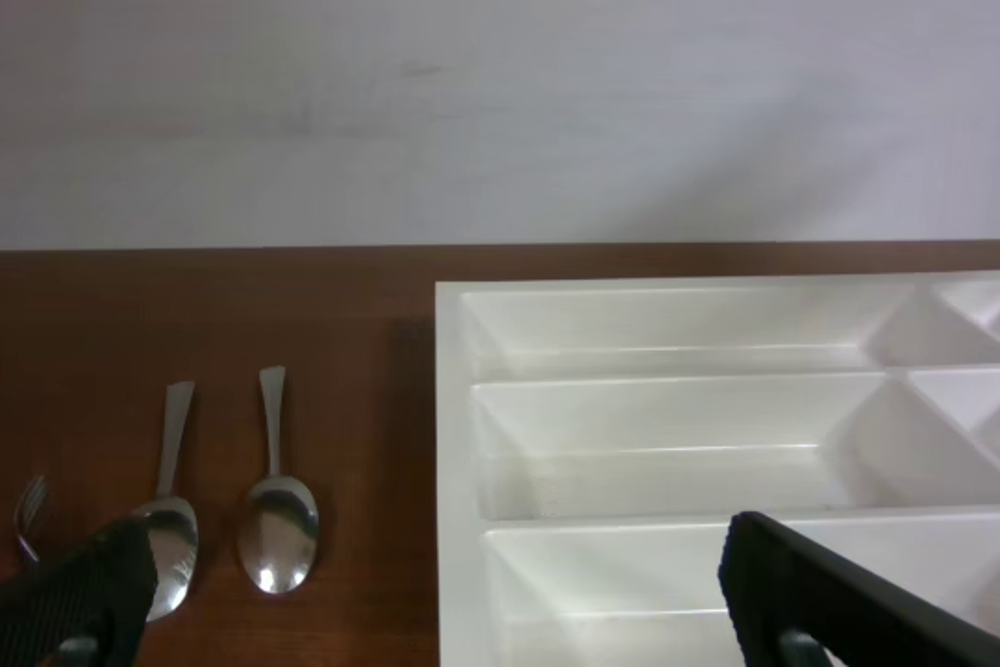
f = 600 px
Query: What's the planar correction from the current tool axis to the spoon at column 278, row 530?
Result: left by 8.1 centimetres; down by 14.4 centimetres
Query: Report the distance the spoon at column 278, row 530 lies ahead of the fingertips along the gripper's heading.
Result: 15.2 centimetres
